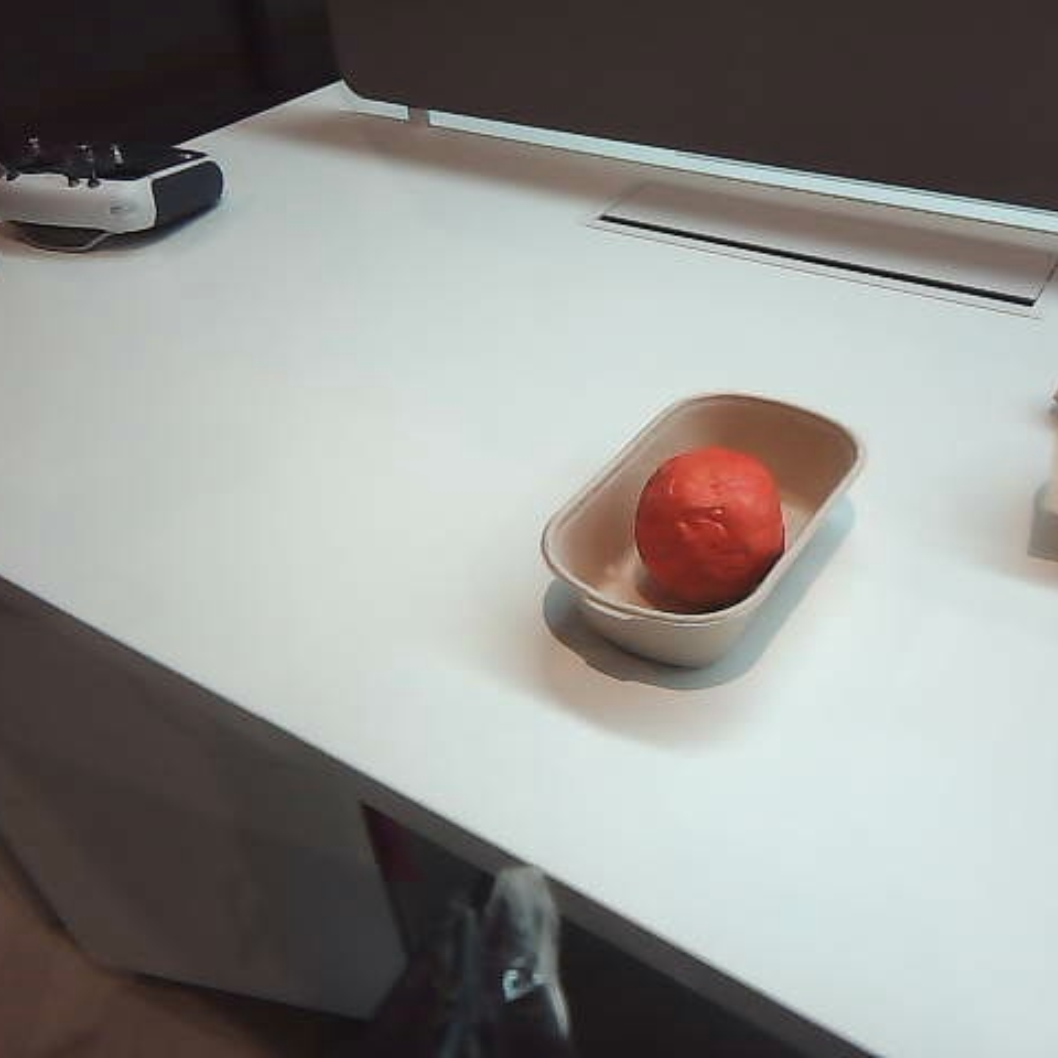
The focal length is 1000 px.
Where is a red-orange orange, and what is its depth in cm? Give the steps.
Location: (706, 527)
Endpoints: (636, 543), (784, 515)
Size in the image = √((784 − 636)² + (543 − 515)²) = 151 px
Physical size ≈ 7.0 cm
Depth = focal length × physical size ÷ size in the image = 1000 × 7.0 ÷ 151 = 46.4 cm
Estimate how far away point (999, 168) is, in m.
0.81
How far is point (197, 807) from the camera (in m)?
0.83
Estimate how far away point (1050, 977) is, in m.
0.35
